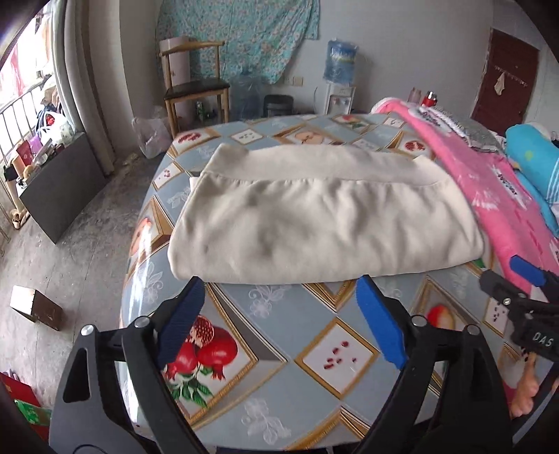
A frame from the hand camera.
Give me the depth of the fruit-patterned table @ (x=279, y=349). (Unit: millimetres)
roughly 189 millimetres
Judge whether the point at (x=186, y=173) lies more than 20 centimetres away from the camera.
yes
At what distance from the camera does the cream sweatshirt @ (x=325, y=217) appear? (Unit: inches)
roughly 11.1 inches
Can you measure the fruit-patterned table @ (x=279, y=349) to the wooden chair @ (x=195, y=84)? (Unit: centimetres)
roughly 150.0 centimetres
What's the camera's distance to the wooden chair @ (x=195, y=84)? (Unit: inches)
roughly 44.0 inches
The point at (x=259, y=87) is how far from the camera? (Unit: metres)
roughly 1.510 metres
